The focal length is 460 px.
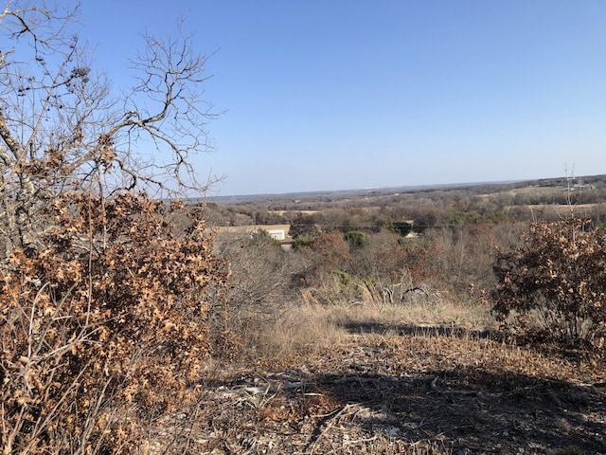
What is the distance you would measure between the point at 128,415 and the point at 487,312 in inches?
303

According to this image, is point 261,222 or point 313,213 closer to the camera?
point 261,222

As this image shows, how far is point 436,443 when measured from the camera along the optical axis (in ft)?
12.2

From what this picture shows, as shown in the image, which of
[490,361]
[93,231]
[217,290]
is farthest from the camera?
[217,290]

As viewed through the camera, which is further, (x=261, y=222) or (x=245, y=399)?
(x=261, y=222)

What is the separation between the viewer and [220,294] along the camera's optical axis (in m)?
7.18

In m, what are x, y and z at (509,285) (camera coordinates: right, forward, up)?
(2.89, 6.36, -0.81)

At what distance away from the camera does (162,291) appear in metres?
2.82

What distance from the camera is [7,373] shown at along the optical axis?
2.23m

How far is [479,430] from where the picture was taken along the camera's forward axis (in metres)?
3.98

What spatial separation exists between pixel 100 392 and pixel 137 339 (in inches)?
16.0

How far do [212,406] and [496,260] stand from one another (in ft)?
15.7

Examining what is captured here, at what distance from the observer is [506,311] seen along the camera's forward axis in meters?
6.36

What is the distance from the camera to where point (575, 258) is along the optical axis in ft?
19.2

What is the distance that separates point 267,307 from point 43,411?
21.9 feet

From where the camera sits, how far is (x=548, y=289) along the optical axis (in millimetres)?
6008

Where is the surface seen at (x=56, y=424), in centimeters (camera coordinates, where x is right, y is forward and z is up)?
(-140, 259, -112)

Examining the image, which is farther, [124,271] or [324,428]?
[324,428]

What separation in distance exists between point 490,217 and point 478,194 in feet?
147

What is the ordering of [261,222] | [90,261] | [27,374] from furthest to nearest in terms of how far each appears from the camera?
[261,222], [90,261], [27,374]

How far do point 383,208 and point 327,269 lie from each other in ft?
119

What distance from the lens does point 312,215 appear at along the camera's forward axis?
46.8m

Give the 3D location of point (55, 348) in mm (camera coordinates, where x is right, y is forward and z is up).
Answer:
(-1316, 2422, -642)
